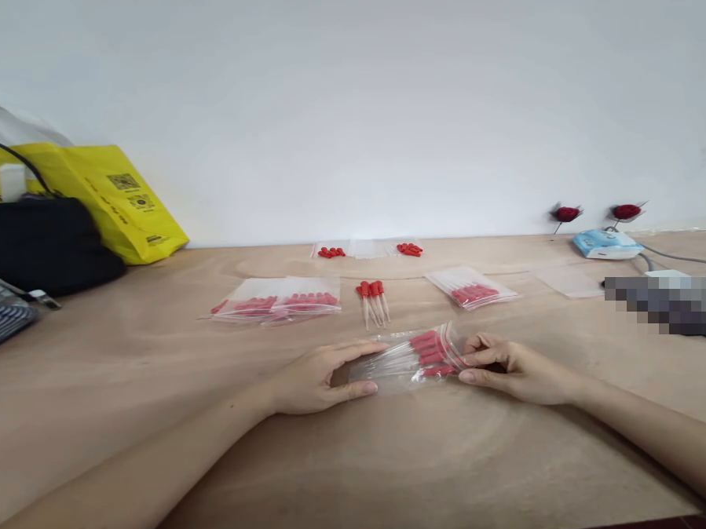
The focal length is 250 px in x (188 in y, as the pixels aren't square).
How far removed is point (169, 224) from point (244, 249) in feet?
0.614

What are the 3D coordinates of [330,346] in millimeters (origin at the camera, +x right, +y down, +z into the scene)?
(-24, 123, 289)

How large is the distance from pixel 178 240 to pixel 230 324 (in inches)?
17.51

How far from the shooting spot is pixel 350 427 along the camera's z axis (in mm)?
241

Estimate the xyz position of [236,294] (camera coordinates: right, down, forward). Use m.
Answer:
(-0.189, 0.066, 0.454)

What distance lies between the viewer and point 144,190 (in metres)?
0.633

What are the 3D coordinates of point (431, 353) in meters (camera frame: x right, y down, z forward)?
(0.098, 0.147, 0.296)

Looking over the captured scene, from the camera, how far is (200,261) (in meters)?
0.635

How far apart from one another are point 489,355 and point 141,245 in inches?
28.33

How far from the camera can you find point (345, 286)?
18.30 inches

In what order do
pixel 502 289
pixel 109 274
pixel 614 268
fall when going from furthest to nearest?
pixel 109 274
pixel 614 268
pixel 502 289

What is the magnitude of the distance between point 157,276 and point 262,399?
48.0 centimetres

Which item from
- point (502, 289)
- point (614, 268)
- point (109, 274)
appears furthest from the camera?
point (109, 274)

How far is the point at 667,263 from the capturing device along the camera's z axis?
0.432 meters

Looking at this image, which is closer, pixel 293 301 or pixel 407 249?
pixel 293 301

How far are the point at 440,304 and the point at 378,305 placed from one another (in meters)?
0.101

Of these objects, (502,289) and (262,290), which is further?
(262,290)

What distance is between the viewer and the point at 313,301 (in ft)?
1.322

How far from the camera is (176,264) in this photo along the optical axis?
636 millimetres

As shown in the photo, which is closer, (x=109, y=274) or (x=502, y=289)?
(x=502, y=289)

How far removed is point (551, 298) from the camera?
1.217ft

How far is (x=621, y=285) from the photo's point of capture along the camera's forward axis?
36.8 cm

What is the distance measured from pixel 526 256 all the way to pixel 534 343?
31.5cm
